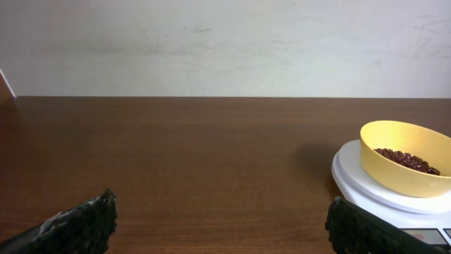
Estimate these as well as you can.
What left-right and up-down translation of the end effector aligns it with the scale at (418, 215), leaving depth alone, in m? Just the number. Positive means right and down.
=> (+0.227, +0.138)
what's the forward distance to the scale from the fingertips along the gripper's axis
Give it in m. Just the number.
=> 0.123
Along the line the hand is pointing, how far ahead of the fingertips does the bowl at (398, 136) lie, in m? Just the number.
=> 0.226
Give me the side offset to the bowl, measured from the fingertips. Give it in m. Just the number. Count right as positive.
=> +0.256
